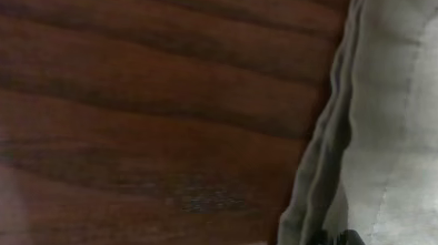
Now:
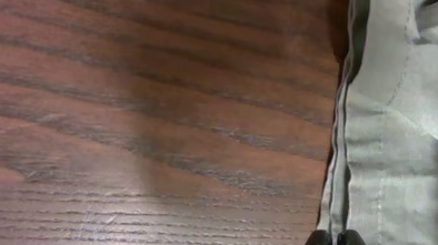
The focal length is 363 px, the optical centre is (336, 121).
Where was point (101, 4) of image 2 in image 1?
out of view
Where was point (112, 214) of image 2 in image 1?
out of view
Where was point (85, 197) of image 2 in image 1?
out of view
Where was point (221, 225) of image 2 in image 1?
out of view
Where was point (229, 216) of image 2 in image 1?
out of view
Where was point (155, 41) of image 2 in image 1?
out of view
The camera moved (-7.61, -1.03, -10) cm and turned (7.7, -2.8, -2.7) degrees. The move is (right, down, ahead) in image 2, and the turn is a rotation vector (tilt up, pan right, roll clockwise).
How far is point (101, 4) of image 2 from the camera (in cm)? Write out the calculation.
Match in image 1: out of view, so can't triangulate
Depth: about 12.9 cm
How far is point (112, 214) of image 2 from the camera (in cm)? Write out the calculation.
Match in image 1: out of view, so can't triangulate
Depth: about 13.5 cm
